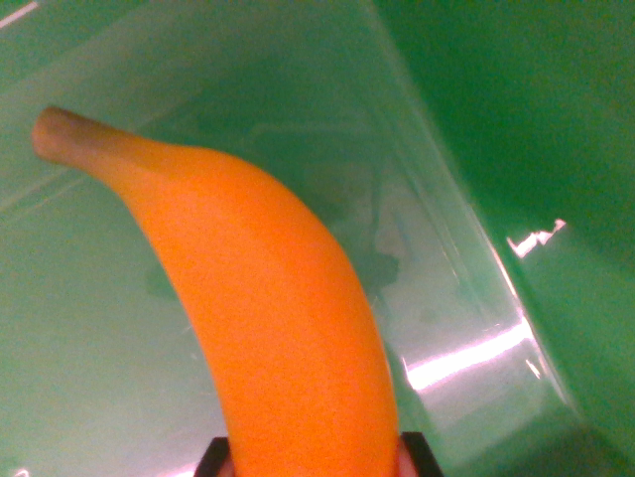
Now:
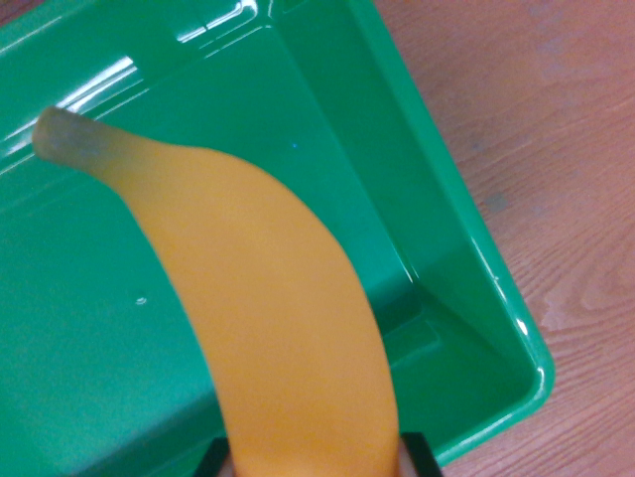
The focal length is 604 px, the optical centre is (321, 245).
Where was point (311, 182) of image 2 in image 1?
[385, 228]
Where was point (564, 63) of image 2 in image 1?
out of view
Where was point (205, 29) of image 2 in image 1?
out of view
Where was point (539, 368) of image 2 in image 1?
out of view
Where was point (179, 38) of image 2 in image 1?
out of view
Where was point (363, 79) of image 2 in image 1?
out of view
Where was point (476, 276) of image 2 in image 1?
out of view
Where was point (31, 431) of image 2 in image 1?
out of view
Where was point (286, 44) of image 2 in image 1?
out of view
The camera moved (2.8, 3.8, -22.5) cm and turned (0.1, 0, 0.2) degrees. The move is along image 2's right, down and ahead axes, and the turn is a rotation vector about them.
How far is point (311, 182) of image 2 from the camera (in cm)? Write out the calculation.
Match in image 1: (385, 228)
Lens distortion: small
Corrected for the turn = (385, 228) rotated by (-0.1, 0, -0.2) degrees = (385, 229)
Shift in x = 385 - 311 = 74 px
Pixels from centre = 385 - 321 = 64 px
Depth = (focal length · move right - pixels from centre · move ahead) / shift = (604 · 2.8 - 64 · (-22.5)) / 74 = (1691.2 - (-1440)) / 74 = 3131.2 / 74 = 42.3 cm
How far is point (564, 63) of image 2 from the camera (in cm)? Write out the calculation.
Match in image 1: out of view, so can't triangulate
Estimated depth ≈ 43.5 cm
